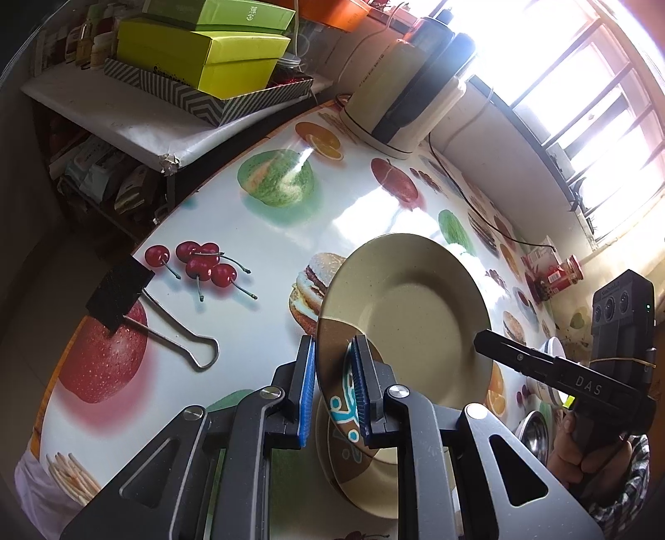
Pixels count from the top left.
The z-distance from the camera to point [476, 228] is 40.9 cm.
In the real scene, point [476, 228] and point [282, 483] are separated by 46.9 cm, point to point.
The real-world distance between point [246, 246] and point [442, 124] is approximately 56.4 cm.
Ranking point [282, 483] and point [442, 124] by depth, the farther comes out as point [442, 124].
